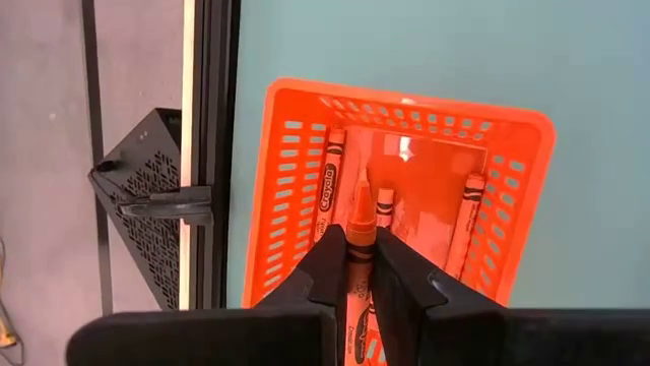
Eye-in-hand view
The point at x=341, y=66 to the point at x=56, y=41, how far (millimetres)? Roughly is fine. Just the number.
1792
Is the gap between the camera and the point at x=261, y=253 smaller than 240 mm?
Yes.
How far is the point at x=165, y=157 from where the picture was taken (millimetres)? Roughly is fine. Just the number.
567
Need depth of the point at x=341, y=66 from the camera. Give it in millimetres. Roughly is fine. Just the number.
187
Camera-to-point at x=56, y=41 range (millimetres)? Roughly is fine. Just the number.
1409
